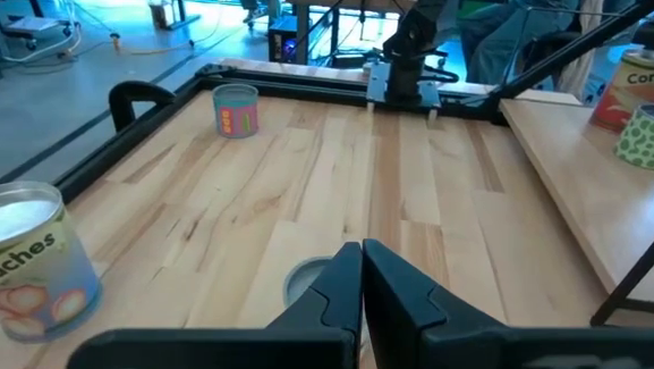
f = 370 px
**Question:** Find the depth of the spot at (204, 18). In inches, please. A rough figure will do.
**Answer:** 172

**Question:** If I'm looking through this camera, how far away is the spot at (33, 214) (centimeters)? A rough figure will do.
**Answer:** 24

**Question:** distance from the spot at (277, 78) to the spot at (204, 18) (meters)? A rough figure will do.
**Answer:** 4.29

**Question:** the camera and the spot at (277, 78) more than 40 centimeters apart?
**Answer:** yes

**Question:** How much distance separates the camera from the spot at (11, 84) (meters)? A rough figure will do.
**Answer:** 2.73

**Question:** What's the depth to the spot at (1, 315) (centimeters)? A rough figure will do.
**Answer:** 25

